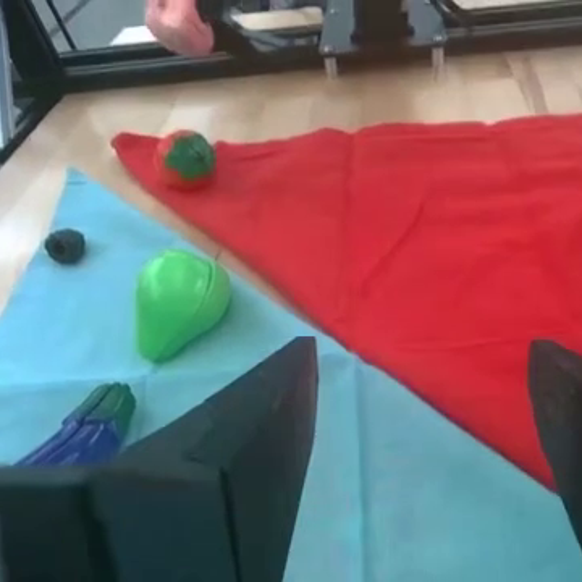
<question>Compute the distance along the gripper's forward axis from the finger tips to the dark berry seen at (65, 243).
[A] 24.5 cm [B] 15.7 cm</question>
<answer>A</answer>
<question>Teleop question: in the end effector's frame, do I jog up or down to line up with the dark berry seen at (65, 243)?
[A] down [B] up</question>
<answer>A</answer>
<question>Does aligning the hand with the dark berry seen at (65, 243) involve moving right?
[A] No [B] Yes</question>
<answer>A</answer>
